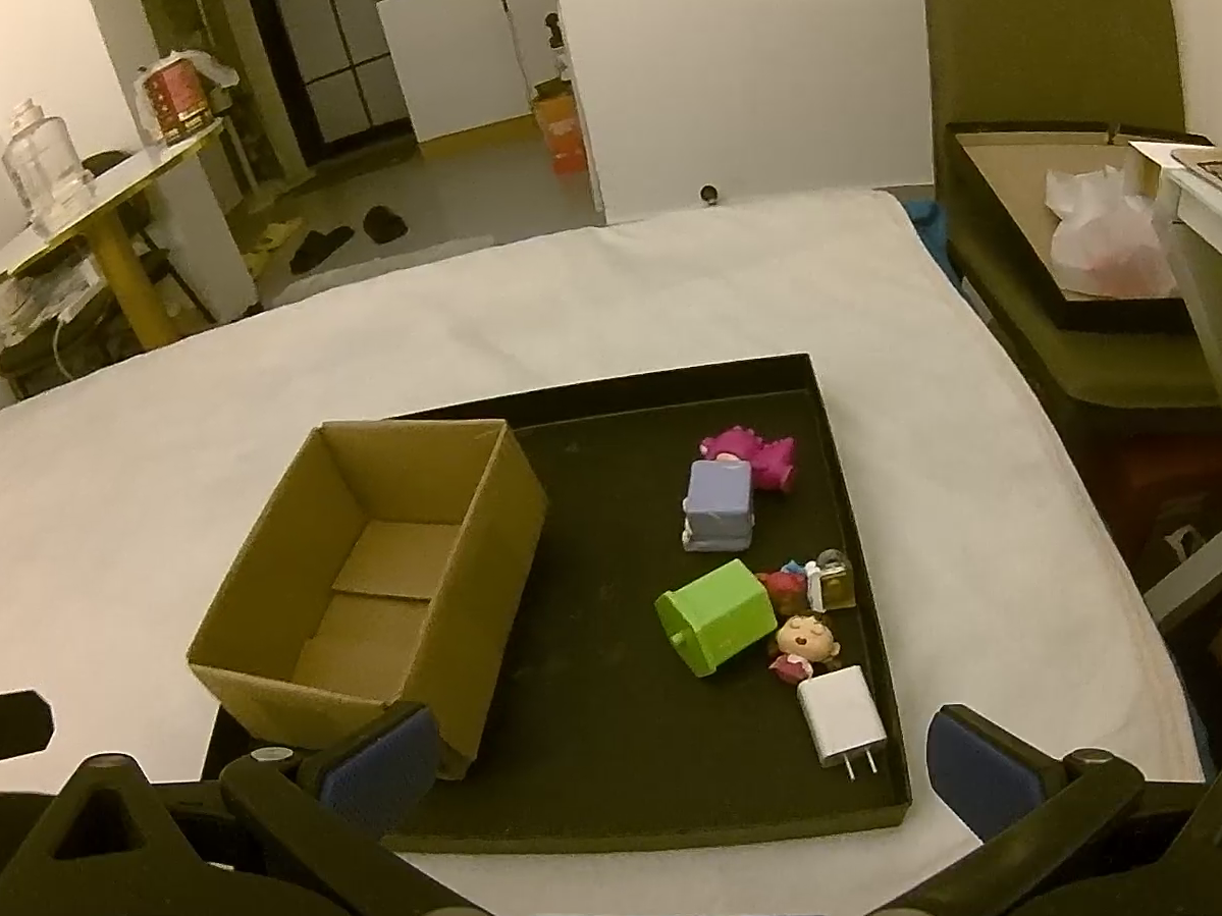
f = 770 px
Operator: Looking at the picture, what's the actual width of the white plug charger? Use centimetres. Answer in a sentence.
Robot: Measured across, the white plug charger comes to 3.6 centimeters.
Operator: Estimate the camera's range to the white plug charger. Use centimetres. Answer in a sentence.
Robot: The distance from the camera to the white plug charger comes out to 37.4 centimeters.
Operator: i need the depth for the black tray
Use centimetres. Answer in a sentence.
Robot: The black tray sits 35.6 centimeters from the camera.
